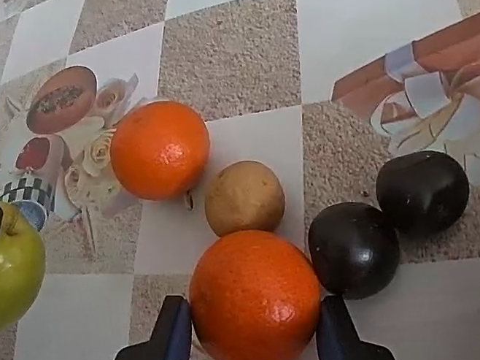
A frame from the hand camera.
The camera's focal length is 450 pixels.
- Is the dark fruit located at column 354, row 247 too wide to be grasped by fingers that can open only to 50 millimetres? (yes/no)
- no
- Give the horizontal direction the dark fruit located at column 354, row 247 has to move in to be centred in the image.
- left
